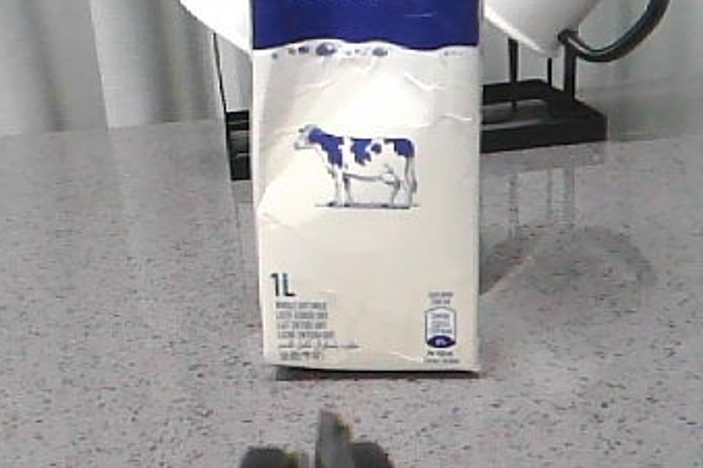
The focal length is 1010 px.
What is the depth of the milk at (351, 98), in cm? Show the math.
Actual size ≈ 6.9 cm
Edge pixels: (254, 98), (477, 98)
Size in pixels = 477 − 254 = 223 px
Distance = focal length × actual size / size in pixels = 1010 × 6.9 / 223 = 31.3 cm
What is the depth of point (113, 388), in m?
0.358
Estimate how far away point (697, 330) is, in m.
0.361
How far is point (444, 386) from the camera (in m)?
0.339
